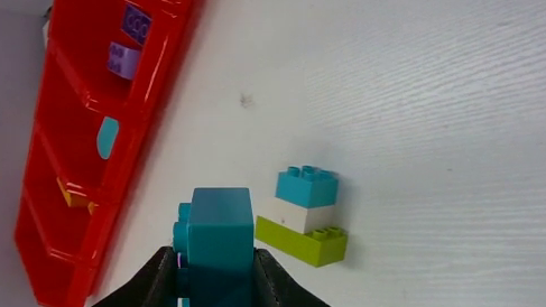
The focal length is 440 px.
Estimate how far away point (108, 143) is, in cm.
53.0
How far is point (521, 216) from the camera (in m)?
0.230
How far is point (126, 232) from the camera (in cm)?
58.5
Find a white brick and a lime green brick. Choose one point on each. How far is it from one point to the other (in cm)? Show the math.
White brick: at (298, 219), depth ≈ 31.1 cm
Lime green brick: at (321, 248), depth ≈ 30.0 cm
Difference in the image plane ≈ 2.3 cm
Depth difference = 31.1 − 30.0 = 1.1 cm
Straight-line distance = √(difference in the image plane² + depth difference²) = √(2.3² + 1.1²) = 2.5 cm
